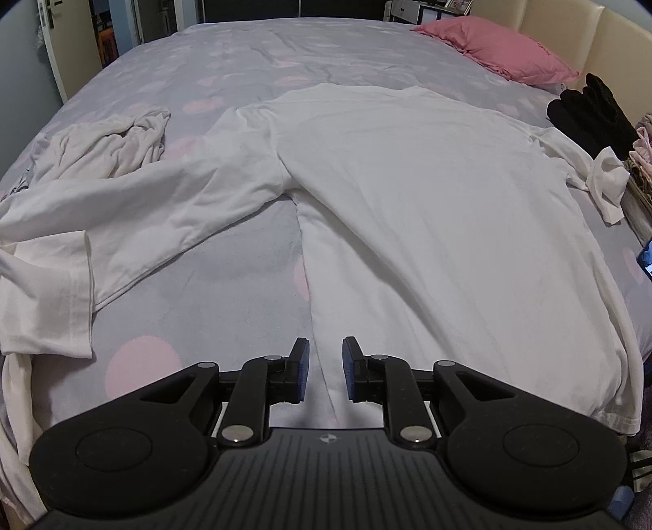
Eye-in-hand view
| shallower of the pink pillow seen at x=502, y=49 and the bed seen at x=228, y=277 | bed |
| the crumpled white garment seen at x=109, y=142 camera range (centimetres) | 29.7 |
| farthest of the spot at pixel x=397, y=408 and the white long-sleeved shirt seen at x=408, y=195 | white long-sleeved shirt seen at x=408, y=195 |
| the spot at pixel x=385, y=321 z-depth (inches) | 9.1 |
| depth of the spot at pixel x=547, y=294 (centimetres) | 25.8 |
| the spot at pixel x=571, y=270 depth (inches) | 11.1 |
